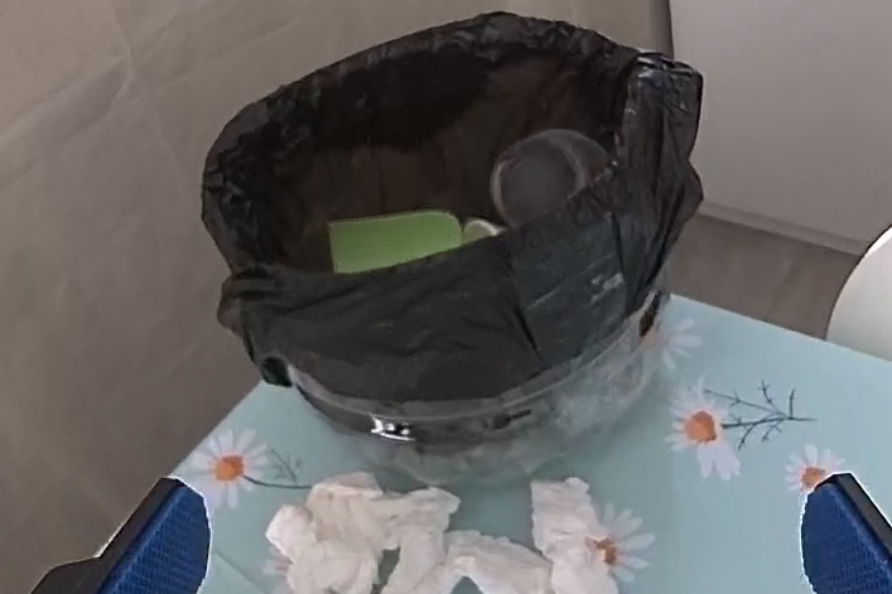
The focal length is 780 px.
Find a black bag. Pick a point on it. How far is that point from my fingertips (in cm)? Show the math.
Where the fingertips would meet: at (501, 487), depth: about 12.9 cm
Black bag: at (403, 125), depth: about 51.2 cm
Ahead = object depth - fingertip depth = 51.2 - 12.9 = 38.3 cm
Right of the fingertips: about -6.3 cm
Down from the fingertips: about -13.5 cm
Total distance = sqrt(ahead^2 + right^2 + down^2) = sqrt(38.3^2 + (-6.3)^2 + (-13.5)^2) = 41.1 cm
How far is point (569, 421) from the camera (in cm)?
38.8
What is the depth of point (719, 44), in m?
1.36
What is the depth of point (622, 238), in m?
0.33
